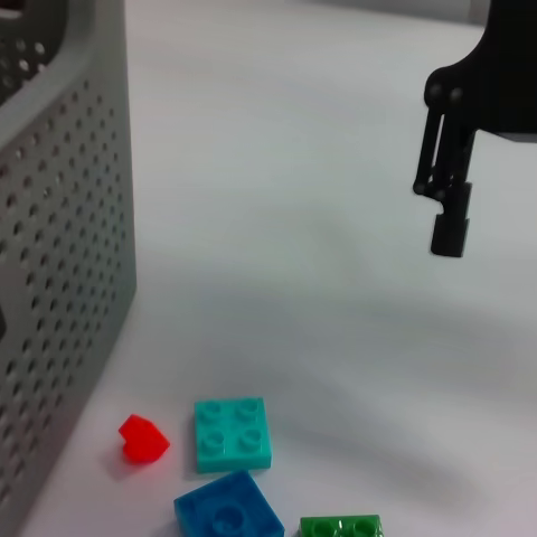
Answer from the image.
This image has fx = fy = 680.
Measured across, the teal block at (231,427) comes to 31 mm.
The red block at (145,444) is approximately 20 mm in width.
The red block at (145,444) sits 283 mm from the camera.
